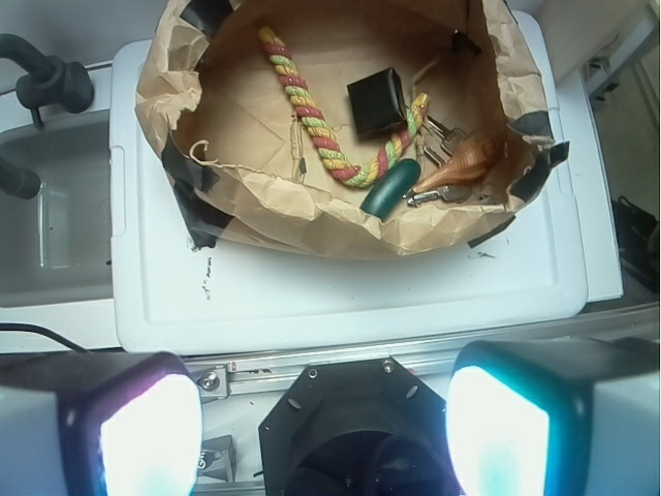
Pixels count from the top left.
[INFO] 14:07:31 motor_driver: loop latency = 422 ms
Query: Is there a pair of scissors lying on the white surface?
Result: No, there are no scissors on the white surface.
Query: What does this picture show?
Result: It shows an open brown paper bag holding several small objects, resting on a white surface and seen from above by a gripper's camera.
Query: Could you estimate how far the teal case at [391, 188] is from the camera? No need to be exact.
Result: 28cm
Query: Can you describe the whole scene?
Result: A torn, crumpled brown paper bag patched with black tape sits open on a white plastic surface, with a multicoloured twisted rope, a black block, a dark green rounded item, some keys and a brown shell-like object inside. A grey sink basin with dark fixtures is at the left. Two glowing gripper fingers reach in from the bottom of the view.
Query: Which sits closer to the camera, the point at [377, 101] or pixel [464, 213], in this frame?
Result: Pixel [464, 213]
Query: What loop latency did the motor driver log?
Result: The logged loop latency was 422 ms.
